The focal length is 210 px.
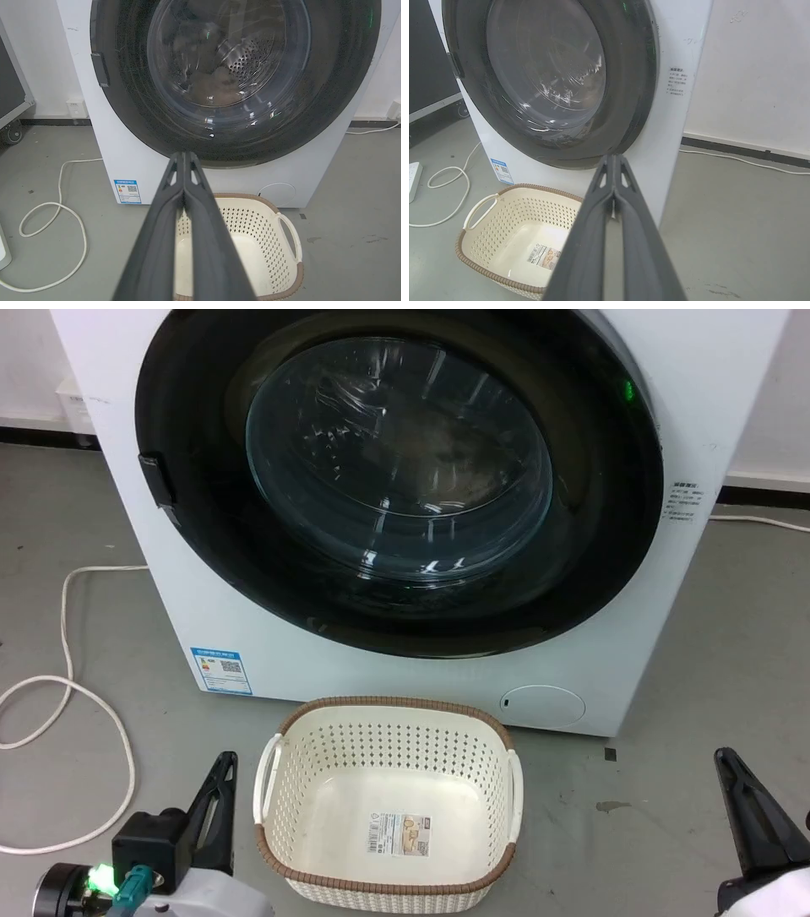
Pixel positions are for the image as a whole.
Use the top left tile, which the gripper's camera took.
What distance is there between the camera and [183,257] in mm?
551

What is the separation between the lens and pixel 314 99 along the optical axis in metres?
0.40

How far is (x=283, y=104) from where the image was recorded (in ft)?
1.41

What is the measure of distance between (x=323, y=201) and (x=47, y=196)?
1.01 metres

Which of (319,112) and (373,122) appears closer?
(319,112)

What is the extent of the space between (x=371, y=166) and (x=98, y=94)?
1068mm

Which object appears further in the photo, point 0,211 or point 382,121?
point 382,121

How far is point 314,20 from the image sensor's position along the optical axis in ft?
1.11

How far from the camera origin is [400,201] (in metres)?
0.74

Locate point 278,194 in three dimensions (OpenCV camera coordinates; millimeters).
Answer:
(236, 135, 634)

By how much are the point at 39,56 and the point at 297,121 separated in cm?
115.0

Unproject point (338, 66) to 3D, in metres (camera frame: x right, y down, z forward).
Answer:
(0.244, -0.148, 0.365)

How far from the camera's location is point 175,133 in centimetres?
46.0

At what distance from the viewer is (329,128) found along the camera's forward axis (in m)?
0.49

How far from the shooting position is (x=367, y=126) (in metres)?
1.12

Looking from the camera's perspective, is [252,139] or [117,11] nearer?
[117,11]

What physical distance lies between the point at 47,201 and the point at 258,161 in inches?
29.34

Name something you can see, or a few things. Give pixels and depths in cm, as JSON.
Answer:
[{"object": "door", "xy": [229, 62], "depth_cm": 43.3}]
